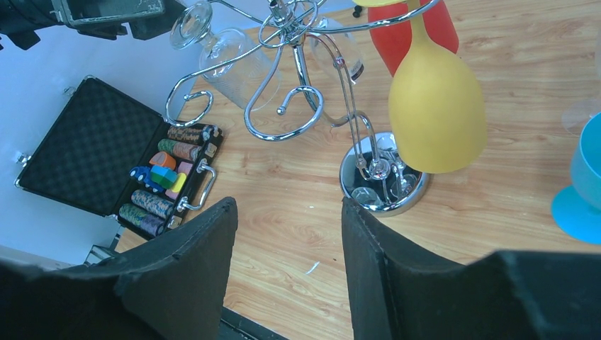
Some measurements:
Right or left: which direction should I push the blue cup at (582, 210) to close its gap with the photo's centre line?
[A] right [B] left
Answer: [B]
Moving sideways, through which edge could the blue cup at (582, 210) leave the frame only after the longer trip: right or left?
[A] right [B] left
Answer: [B]
